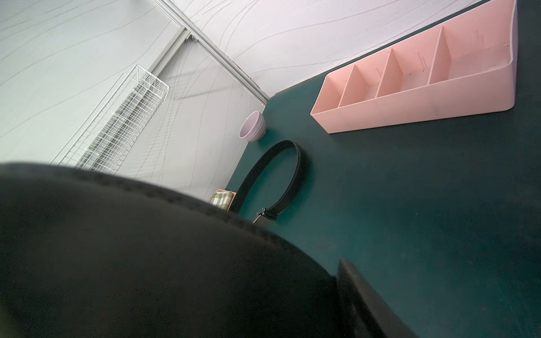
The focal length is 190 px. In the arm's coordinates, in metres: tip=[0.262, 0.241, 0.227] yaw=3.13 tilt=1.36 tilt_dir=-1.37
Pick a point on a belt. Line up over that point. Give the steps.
Belt: pixel (267, 215)
Where the gripper would land: (415, 332)
Error right in the image ≈ -0.205 m
Error up in the image ≈ 0.212 m
Image right, in the arm's axes = (cos(yaw), sin(yaw)) = (cos(3.13), sin(3.13)) = (-1.000, 0.012)
Image up, in the arm's axes = (-sin(yaw), cos(yaw)) = (-0.012, -1.000)
Move = error right × image right + error up × image up = -0.205 × (-1.000, 0.012) + 0.212 × (-0.012, -1.000) = (0.202, -0.214) m
Target = tip + move = (0.262, 0.241) + (0.202, -0.214) = (0.464, 0.027) m
Length of the move = √(0.202² + (-0.214)²) = 0.294 m
Already lined up (within 0.02 m)? 0.294 ≥ 0.02, so no
